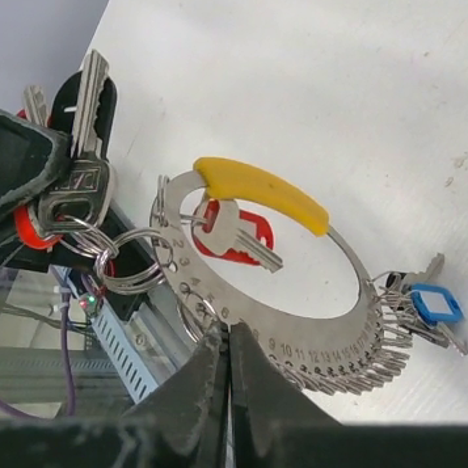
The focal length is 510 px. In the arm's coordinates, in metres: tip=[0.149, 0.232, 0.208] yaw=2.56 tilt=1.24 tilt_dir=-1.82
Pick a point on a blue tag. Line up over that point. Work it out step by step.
Blue tag: at (435, 304)
Going straight down, the gripper lands at: (377, 349)
Error right in the picture ≈ -0.007 m, ignoring height (the point only appears right of the landing spot because of the viewpoint)
Error up in the picture ≈ 0.029 m
Picture right, in the arm's axes = (cos(yaw), sin(yaw)) = (cos(2.56), sin(2.56)) = (-0.836, 0.549)
Picture up, in the arm's axes = (-sin(yaw), cos(yaw)) = (-0.549, -0.836)
Move = error right × picture right + error up × picture up = -0.007 × (-0.836, 0.549) + 0.029 × (-0.549, -0.836) = (-0.010, -0.028) m
New position = tip + move = (0.149, 0.232) + (-0.010, -0.028) = (0.139, 0.204) m
Length of the move = √((-0.010)² + (-0.028)²) = 0.030 m
Lined up before the move (within 0.02 m)? 0.030 ≥ 0.02, so no
